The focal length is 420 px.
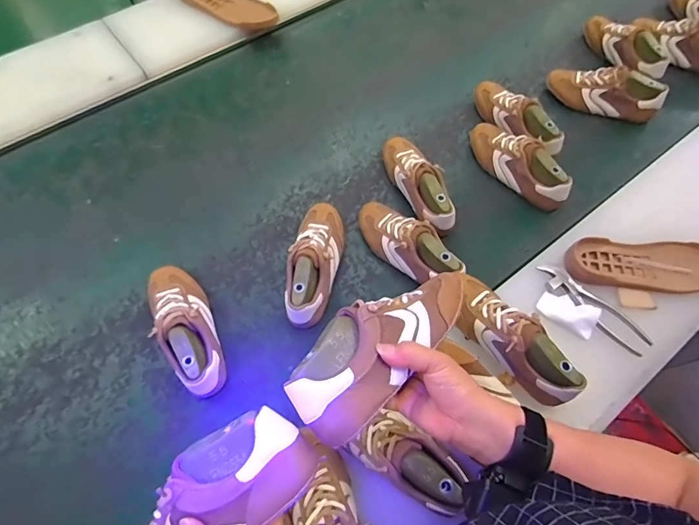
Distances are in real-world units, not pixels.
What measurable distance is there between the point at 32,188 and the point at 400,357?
0.868 m

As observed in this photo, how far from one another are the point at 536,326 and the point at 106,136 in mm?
942

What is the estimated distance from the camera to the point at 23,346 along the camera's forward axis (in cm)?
72.0

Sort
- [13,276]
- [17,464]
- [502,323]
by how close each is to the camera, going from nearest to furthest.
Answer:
[502,323] < [17,464] < [13,276]

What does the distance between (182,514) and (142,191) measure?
674mm

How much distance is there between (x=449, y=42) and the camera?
1132mm

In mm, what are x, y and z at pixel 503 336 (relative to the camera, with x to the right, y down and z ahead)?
(210, 101, 554)

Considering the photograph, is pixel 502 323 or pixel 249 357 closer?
pixel 502 323

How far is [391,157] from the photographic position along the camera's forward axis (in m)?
0.835

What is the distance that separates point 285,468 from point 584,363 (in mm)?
502

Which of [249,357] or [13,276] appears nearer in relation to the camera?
[249,357]

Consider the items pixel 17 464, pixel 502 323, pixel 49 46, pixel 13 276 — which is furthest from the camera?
pixel 49 46

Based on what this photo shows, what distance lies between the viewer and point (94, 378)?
27.09 inches

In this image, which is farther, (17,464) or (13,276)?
(13,276)

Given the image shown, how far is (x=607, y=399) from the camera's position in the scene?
1.986 ft

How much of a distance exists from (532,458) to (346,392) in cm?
17.0

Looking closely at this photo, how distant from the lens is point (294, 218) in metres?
0.828

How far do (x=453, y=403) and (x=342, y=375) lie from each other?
0.101 metres

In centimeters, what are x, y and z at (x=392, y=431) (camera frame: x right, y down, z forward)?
(5.4, 20.9, 51.0)

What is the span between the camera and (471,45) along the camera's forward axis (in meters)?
1.117

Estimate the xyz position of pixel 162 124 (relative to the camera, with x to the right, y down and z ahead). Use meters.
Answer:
(-0.412, -0.305, 0.961)

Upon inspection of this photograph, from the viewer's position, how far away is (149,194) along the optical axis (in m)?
0.859

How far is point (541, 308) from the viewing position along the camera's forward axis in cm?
65.0
